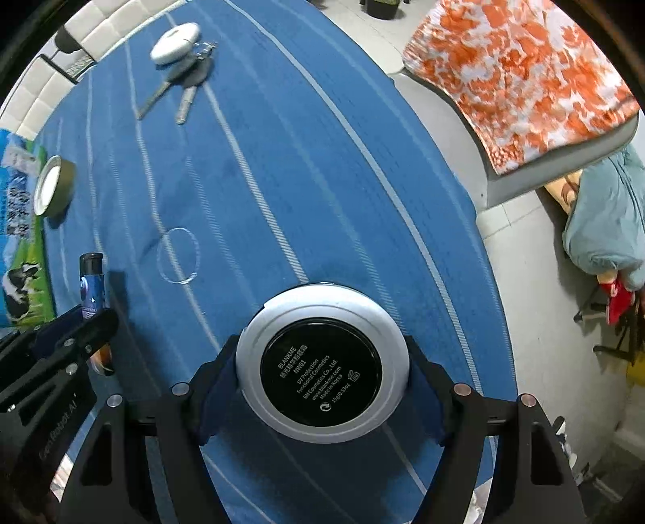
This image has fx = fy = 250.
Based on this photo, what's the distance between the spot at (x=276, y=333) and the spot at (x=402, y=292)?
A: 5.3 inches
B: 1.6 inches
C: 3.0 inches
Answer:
C: 3.0 inches
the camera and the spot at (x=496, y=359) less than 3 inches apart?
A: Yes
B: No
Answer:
B: No
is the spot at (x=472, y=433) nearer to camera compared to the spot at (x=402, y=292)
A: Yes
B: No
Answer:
A: Yes
